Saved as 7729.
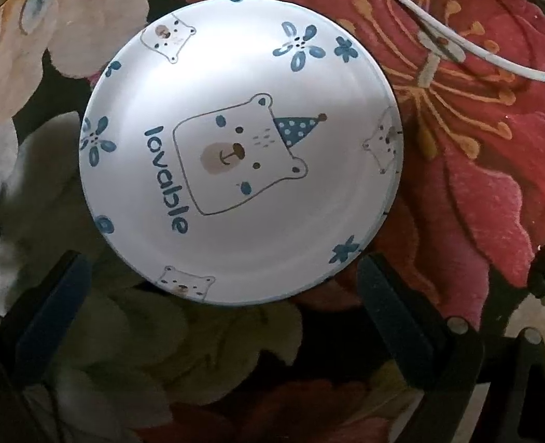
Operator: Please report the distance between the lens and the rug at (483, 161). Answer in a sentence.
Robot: The estimated depth of the rug at (483, 161) from the camera is 209 millimetres.
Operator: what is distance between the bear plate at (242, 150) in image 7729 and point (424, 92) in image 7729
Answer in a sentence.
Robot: The actual distance between the bear plate at (242, 150) in image 7729 and point (424, 92) in image 7729 is close to 149 millimetres.
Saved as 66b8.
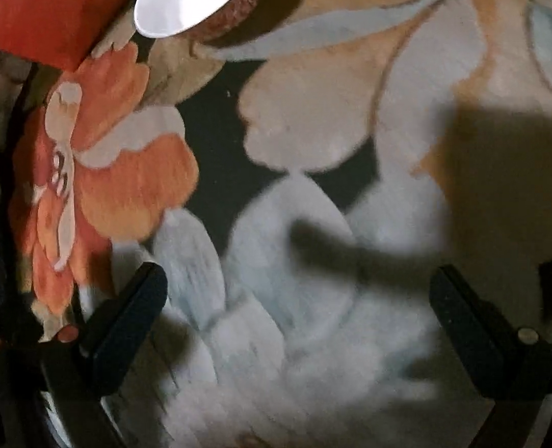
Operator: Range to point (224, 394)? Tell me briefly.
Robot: The camera is separated from point (224, 394) by 200 millimetres.
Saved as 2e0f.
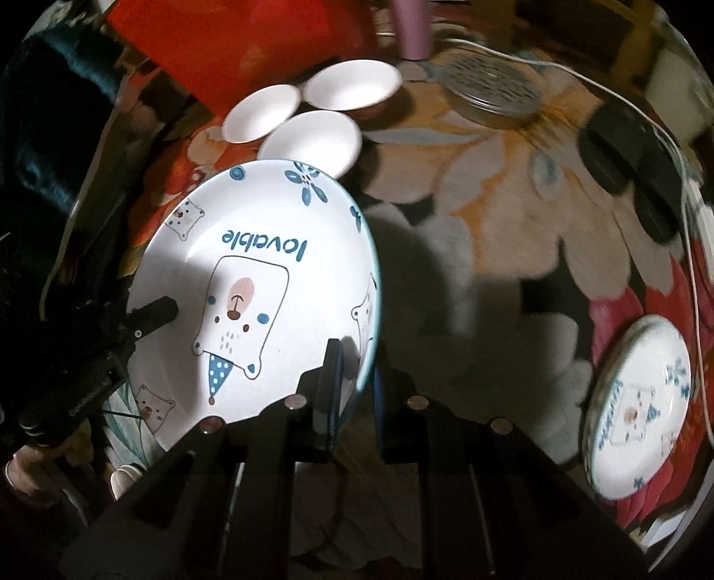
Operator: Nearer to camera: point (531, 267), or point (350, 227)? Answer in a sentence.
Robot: Between point (531, 267) and point (350, 227), the lens is nearest to point (350, 227).
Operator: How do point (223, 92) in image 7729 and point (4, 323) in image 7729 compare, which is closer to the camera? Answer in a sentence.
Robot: Of the two, point (223, 92) in image 7729 and point (4, 323) in image 7729, the one nearest the camera is point (4, 323) in image 7729.
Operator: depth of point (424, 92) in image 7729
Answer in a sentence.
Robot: The estimated depth of point (424, 92) in image 7729 from the camera is 212 millimetres.
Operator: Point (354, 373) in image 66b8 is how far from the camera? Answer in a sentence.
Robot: Relative to the camera, point (354, 373) in image 66b8 sits at a depth of 165 millimetres.
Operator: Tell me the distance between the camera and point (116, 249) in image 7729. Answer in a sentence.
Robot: Measured from the camera, point (116, 249) in image 7729 is 158 millimetres away.
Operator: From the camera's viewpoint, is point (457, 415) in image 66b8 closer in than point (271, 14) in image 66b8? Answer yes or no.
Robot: yes
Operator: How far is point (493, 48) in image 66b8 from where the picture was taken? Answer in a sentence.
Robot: The distance from the camera to point (493, 48) in image 66b8 is 132 millimetres.
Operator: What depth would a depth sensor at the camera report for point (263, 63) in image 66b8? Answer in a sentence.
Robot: In camera coordinates, point (263, 63) in image 66b8 has a depth of 193 millimetres.
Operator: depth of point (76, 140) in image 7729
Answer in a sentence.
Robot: The camera is separated from point (76, 140) in image 7729 by 209 millimetres.
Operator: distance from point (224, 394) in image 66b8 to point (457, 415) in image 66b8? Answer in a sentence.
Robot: A straight line from point (224, 394) in image 66b8 to point (457, 415) in image 66b8 would be 155 millimetres long.
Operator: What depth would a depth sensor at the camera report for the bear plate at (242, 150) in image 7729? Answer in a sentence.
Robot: The bear plate at (242, 150) in image 7729 is at a depth of 193 millimetres.
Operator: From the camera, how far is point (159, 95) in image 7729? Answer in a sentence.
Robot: In camera coordinates, point (159, 95) in image 7729 has a depth of 190 millimetres.
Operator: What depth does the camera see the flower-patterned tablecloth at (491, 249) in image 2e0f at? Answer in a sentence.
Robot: The distance from the camera to the flower-patterned tablecloth at (491, 249) in image 2e0f is 238 millimetres.
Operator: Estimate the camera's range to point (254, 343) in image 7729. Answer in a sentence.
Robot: By my estimate, point (254, 343) in image 7729 is 200 millimetres from the camera.
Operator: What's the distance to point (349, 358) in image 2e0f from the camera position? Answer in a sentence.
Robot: Measured from the camera, point (349, 358) in image 2e0f is 123 millimetres away.
